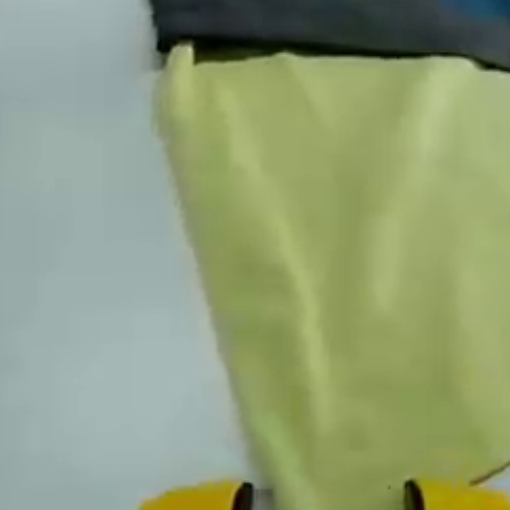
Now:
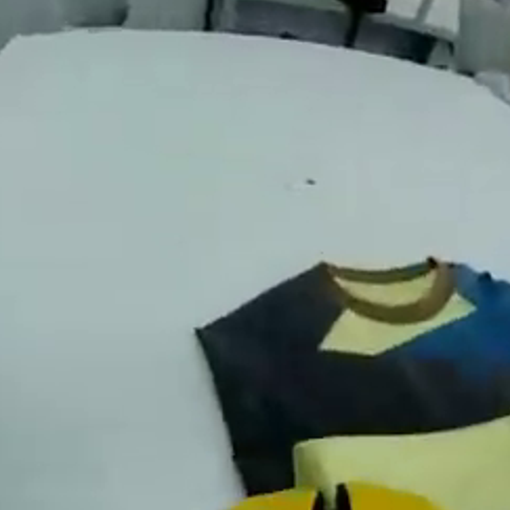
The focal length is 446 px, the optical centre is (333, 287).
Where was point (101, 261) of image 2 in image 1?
out of view
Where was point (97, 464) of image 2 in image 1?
[20, 94]
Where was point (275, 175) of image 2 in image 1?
out of view
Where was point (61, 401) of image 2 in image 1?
[5, 64]
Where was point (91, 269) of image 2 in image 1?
out of view
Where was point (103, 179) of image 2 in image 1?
out of view
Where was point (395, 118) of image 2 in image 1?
out of view
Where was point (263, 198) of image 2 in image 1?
out of view
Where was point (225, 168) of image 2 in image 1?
out of view
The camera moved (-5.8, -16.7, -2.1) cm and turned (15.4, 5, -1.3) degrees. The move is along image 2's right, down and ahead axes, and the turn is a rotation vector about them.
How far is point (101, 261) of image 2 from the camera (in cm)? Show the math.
Match in image 1: out of view, so can't triangulate
Depth ~ 32.9 cm
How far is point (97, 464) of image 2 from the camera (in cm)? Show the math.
Match in image 1: (20, 94)
Lens distortion: too large to triangulate
Depth ~ 22.1 cm
